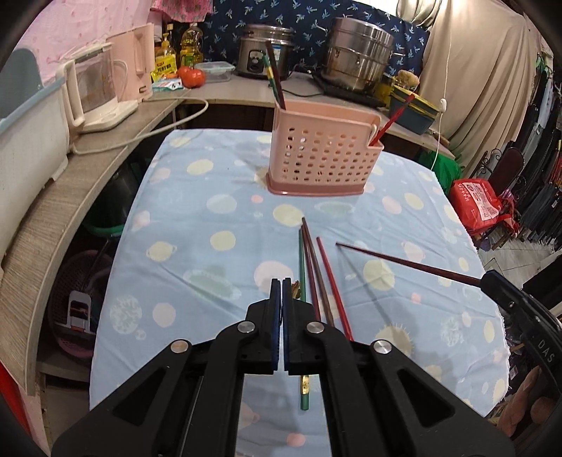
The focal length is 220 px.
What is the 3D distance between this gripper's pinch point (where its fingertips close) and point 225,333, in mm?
61

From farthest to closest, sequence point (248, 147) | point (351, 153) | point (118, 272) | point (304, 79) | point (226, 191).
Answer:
point (304, 79) > point (248, 147) > point (226, 191) > point (351, 153) > point (118, 272)

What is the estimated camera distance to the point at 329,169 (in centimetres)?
33.5

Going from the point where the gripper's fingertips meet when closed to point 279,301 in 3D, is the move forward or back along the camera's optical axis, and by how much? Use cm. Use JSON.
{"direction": "back", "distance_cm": 2.9}

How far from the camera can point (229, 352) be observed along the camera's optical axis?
6.3 centimetres

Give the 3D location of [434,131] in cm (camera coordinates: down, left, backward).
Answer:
(-46.1, -73.1, -76.6)

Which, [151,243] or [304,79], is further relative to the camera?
[304,79]

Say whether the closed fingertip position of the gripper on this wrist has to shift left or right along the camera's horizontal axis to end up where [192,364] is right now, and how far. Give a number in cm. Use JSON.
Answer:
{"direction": "left", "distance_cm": 3.2}

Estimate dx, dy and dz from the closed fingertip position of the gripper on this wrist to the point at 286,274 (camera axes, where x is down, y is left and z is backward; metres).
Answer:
(0.024, -0.007, -0.139)

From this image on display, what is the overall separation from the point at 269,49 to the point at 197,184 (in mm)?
248

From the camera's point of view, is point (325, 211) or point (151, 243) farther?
point (325, 211)

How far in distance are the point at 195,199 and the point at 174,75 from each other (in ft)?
2.193

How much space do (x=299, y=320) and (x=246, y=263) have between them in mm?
193

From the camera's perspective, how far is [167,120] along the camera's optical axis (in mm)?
547

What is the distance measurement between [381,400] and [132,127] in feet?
1.792

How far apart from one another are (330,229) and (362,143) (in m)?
0.145

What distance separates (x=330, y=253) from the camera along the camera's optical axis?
0.299 metres

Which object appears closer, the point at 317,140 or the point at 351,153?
the point at 317,140

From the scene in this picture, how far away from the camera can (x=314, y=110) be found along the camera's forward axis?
12.16 inches

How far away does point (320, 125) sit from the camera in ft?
0.884

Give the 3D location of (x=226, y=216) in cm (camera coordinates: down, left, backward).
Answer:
(-1.8, 8.3, -31.6)

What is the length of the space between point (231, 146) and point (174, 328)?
0.374 metres

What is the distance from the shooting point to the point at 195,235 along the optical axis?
287 mm

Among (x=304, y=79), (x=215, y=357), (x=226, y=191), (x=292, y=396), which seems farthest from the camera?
(x=304, y=79)

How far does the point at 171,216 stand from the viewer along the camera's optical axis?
0.301 m

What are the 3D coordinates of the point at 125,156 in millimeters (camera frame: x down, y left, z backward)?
(-133, 288, -309)

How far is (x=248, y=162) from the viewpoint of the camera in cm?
41.0
